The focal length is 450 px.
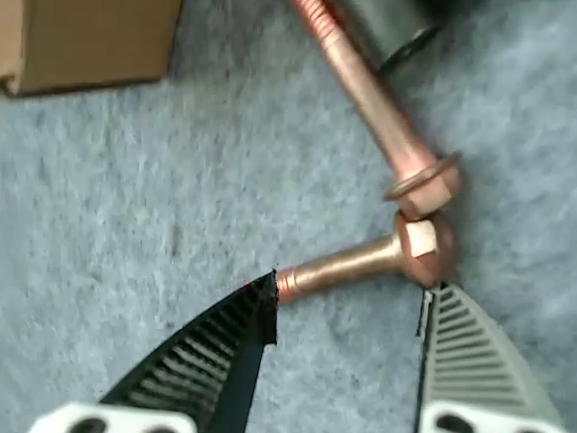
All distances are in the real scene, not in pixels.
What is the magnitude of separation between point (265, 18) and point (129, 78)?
0.042 m

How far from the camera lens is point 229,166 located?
142 millimetres

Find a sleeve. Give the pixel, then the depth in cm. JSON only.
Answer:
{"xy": [382, 9], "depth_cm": 9.2}

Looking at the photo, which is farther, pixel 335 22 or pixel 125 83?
pixel 125 83

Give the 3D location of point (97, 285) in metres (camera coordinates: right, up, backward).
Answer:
(-0.082, -0.030, -0.195)

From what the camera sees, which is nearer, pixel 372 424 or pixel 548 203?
pixel 548 203

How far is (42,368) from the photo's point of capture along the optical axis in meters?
0.242

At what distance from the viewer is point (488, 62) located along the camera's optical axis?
0.100 m

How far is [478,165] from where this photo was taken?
0.108m

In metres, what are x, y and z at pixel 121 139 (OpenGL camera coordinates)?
(-0.059, 0.027, -0.160)

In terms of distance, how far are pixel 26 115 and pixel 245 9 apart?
0.111 meters

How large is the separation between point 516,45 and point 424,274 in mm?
56

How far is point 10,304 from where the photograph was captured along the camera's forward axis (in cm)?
23.5

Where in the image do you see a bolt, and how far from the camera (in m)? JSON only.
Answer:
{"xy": [358, 265], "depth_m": 0.126}

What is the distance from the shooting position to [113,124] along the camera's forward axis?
160 millimetres

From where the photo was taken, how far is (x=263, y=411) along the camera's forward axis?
0.563ft

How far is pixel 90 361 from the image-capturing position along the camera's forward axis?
0.713ft

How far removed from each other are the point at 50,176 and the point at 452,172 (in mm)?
159
